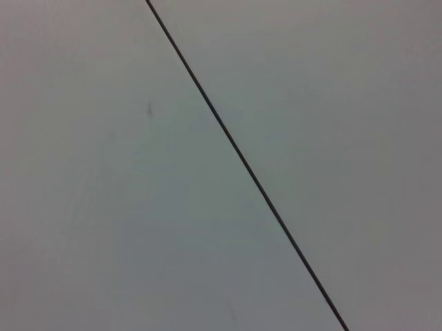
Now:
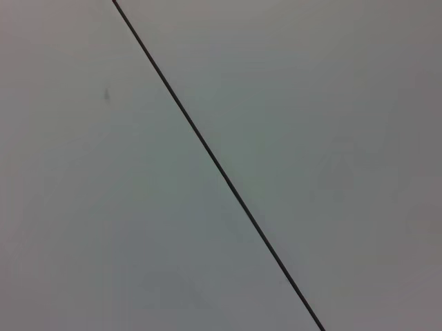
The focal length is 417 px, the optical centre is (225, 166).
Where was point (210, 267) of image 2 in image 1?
[247, 284]
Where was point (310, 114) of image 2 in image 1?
[351, 132]
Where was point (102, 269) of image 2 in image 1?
[142, 281]
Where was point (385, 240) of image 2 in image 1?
[428, 263]
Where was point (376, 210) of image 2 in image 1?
[419, 233]
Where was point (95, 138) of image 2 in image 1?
[138, 153]
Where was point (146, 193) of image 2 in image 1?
[185, 207]
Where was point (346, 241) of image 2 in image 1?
[386, 263]
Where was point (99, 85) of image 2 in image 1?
[142, 100]
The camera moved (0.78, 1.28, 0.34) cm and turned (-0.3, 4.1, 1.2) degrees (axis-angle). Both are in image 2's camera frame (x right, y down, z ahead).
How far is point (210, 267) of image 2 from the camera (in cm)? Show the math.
Same point in image 1: (247, 284)
Lens distortion: small
Without the rotation = (247, 284) rotated by (0.3, -4.1, -1.2) degrees = (220, 281)
Disparity in y = 281 − 267 = 14 px
Pixels from centre = 281 − 166 = 115 px
Depth = (focal length × move down − pixels from centre × move ahead) / disparity = (417 × 1.28 − 115 × 0.34) / 14 = (533.76 − 39.1) / 14 = 494.66 / 14 = 35.3 cm
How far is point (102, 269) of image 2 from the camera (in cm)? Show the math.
Same point in image 1: (142, 281)
Lens distortion: small
Without the rotation = (142, 281) rotated by (0.3, -4.1, -1.2) degrees = (113, 283)
Disparity in y = 283 − 269 = 14 px
Pixels from centre = 283 − 166 = 117 px
Depth = (focal length × move down − pixels from centre × move ahead) / disparity = (417 × 1.28 − 117 × 0.34) / 14 = (533.76 − 39.78) / 14 = 493.98 / 14 = 35.3 cm
